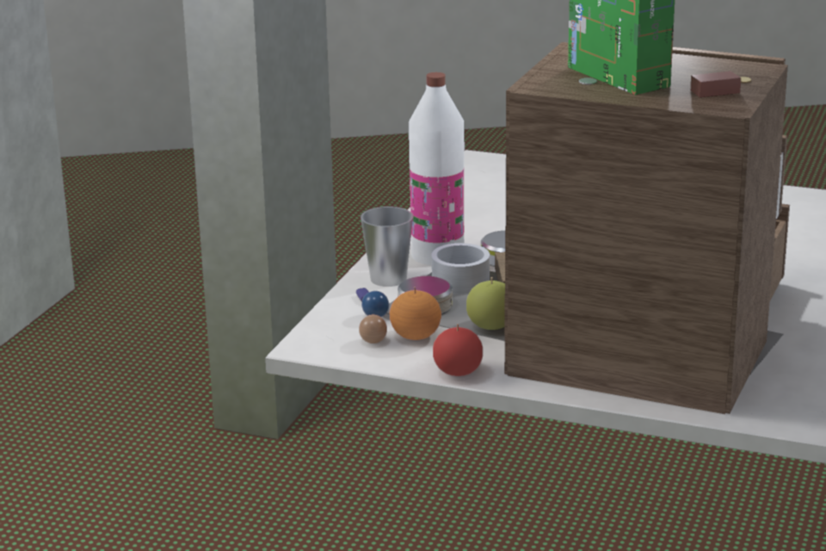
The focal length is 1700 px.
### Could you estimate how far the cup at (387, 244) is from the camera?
2.68 meters.

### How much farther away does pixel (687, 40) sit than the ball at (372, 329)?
3.41 meters.

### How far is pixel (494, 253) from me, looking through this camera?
2.77 meters.

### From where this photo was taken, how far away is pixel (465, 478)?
3.81 meters.

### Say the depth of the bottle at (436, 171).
2.72 meters.

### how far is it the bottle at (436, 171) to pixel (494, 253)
0.17 meters.

